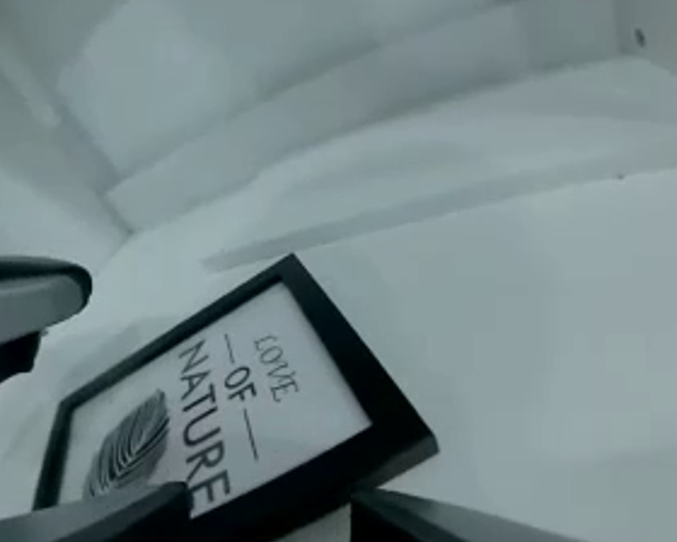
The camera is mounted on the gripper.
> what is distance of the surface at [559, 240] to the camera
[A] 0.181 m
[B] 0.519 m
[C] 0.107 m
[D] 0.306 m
[A] 0.181 m
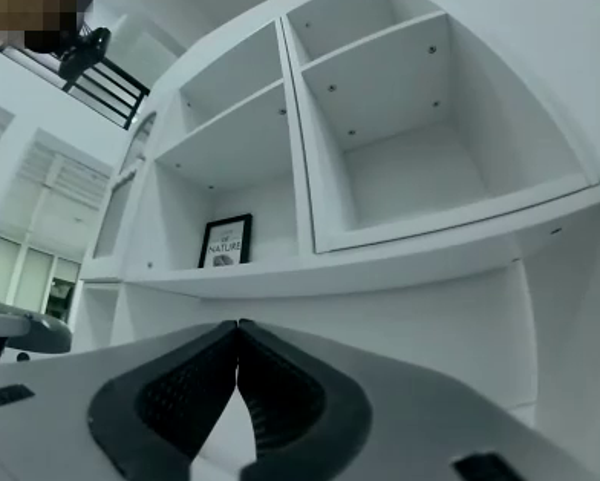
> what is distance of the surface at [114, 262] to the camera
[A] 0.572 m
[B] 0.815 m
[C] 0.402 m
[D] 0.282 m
[C] 0.402 m
